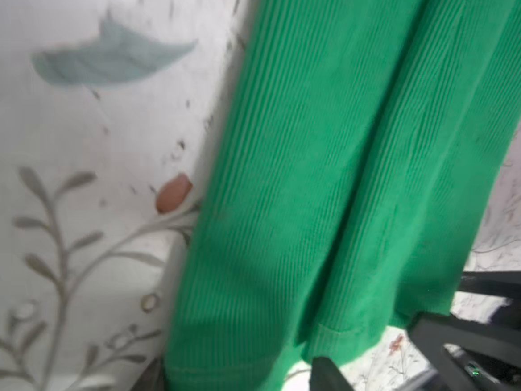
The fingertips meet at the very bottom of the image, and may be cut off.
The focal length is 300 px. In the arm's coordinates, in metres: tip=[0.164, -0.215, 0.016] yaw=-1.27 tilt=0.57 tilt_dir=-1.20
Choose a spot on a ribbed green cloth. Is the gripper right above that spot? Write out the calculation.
Ribbed green cloth: at (403, 31)
Where the gripper would land: (240, 375)
Offset right in the picture ≈ 0.066 m
Offset up in the picture ≈ 0.092 m
Picture right, in the arm's axes = (cos(yaw), sin(yaw)) = (cos(-1.27), sin(-1.27)) = (0.296, -0.955)
Picture up, in the arm's axes = (-sin(yaw), cos(yaw)) = (0.955, 0.296)
Move = offset right × picture right + offset up × picture up = 0.066 × (0.296, -0.955) + 0.092 × (0.955, 0.296) = (0.107, -0.036) m
New position = tip + move = (0.164, -0.215) + (0.107, -0.036) = (0.271, -0.251) m
Length of the move = √(0.107² + (-0.036)²) = 0.113 m
Lined up (within 0.02 m)? 0.113 ≥ 0.02, so no
